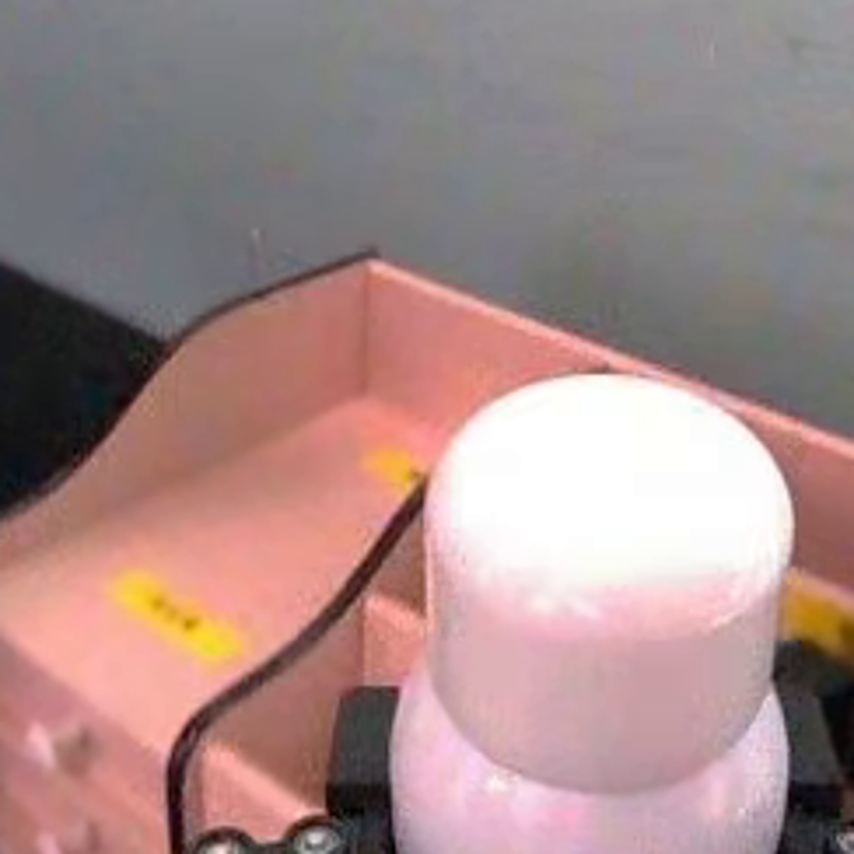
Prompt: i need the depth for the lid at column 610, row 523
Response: 114 millimeters

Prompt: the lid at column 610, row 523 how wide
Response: 30 millimeters

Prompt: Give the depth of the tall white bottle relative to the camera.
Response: 118 millimeters

